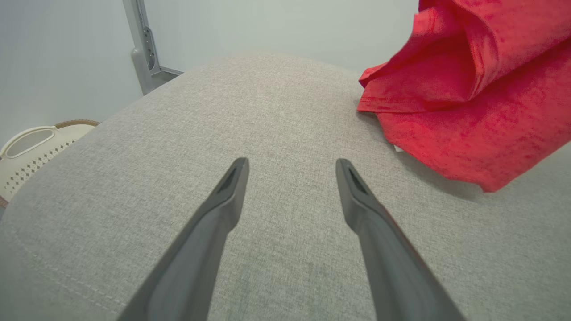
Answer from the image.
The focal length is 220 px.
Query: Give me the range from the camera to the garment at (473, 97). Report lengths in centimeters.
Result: 19.1
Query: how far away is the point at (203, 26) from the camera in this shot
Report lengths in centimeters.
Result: 81.2
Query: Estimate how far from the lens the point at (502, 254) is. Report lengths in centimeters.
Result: 17.4
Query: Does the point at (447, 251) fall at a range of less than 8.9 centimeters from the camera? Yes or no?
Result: No
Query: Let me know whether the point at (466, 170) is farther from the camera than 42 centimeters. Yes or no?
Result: No
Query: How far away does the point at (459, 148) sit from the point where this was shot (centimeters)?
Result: 20.0
